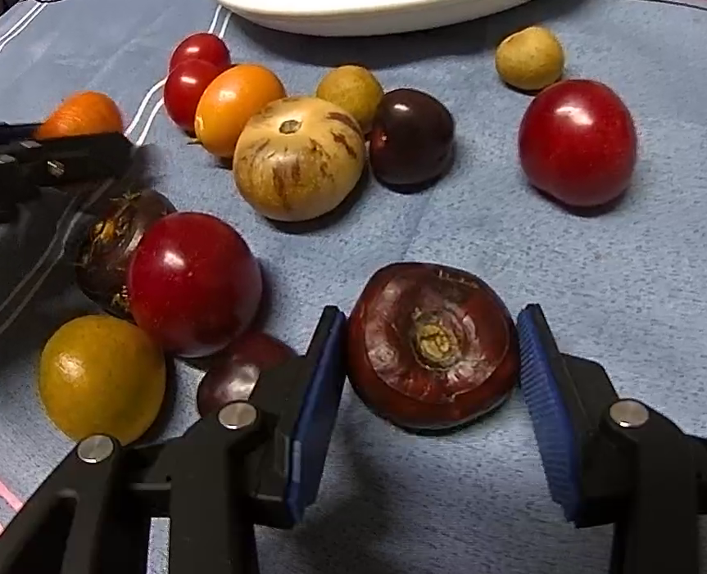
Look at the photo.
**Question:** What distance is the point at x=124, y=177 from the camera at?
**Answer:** 0.210m.

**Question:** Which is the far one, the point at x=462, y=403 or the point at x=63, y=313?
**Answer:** The point at x=63, y=313.

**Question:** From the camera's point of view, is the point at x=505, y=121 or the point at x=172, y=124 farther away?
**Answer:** The point at x=172, y=124.

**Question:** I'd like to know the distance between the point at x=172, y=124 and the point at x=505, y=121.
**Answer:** 0.152m.

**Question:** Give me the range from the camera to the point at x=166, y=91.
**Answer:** 0.201m.

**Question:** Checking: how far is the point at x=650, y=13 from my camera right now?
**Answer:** 0.182m.

